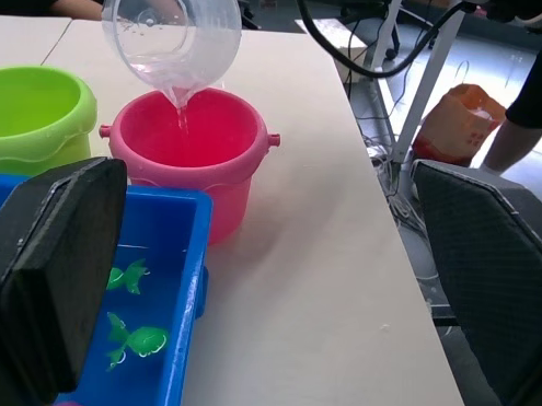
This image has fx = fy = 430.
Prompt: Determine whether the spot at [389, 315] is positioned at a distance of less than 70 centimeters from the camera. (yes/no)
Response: yes

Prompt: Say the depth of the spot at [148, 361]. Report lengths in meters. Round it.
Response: Roughly 0.26 meters.

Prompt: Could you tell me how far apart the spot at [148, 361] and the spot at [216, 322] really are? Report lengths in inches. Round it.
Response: It's about 2 inches.

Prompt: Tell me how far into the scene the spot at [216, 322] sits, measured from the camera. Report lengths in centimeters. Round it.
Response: Somewhere near 29 centimeters.

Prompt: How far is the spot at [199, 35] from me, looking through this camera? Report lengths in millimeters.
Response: 312 millimeters from the camera.

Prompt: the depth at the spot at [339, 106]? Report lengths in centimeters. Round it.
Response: The camera is 54 centimeters from the spot at [339, 106].

